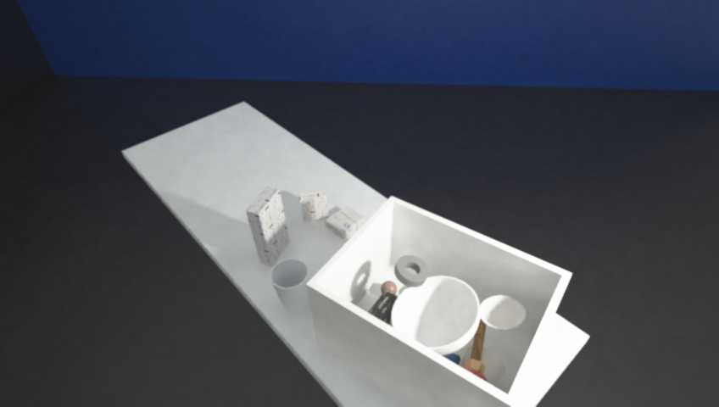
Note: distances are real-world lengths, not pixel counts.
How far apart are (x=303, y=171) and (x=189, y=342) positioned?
1010mm

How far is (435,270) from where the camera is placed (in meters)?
1.04

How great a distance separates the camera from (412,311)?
2.998 feet

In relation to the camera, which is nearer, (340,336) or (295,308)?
(340,336)

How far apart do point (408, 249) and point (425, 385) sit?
1.158 feet

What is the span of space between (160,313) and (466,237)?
5.375 feet

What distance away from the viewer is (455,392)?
2.354ft

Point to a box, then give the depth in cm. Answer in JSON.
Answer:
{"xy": [268, 225], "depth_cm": 106.2}

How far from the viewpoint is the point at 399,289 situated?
1067mm

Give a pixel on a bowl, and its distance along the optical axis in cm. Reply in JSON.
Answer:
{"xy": [502, 313], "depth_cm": 88.0}

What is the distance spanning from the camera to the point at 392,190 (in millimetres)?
2602

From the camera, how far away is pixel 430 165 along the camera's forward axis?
9.086 ft

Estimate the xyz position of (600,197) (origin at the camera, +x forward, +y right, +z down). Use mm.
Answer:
(2507, 1390, -37)

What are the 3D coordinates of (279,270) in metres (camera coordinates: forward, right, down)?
(1.005, -0.185, 0.154)

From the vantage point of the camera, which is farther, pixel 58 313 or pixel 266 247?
pixel 58 313

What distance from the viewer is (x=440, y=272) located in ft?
3.38

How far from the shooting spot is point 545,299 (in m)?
0.88

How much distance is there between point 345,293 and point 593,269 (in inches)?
65.40

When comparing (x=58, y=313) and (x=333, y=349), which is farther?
(x=58, y=313)
